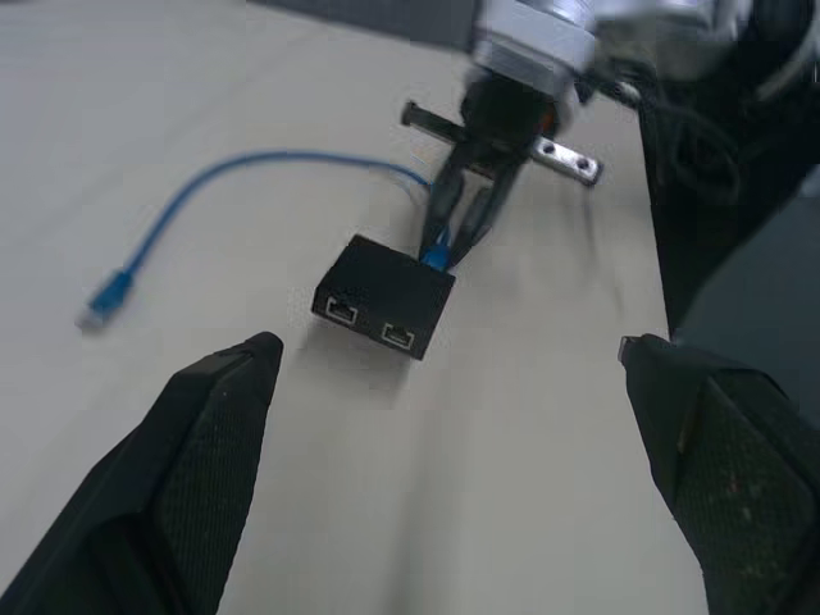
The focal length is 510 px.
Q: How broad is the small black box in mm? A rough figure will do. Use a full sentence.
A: The estimated width of the small black box is 58 mm.
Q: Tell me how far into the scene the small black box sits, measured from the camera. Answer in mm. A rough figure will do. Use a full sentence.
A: In camera coordinates, the small black box has a depth of 244 mm.
